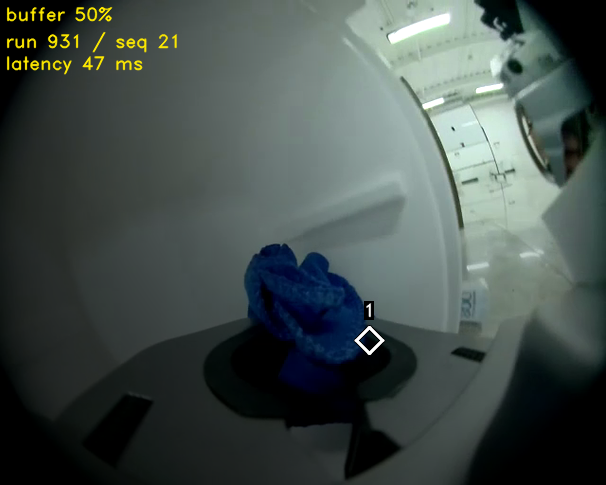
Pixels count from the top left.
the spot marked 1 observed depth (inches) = 2.4
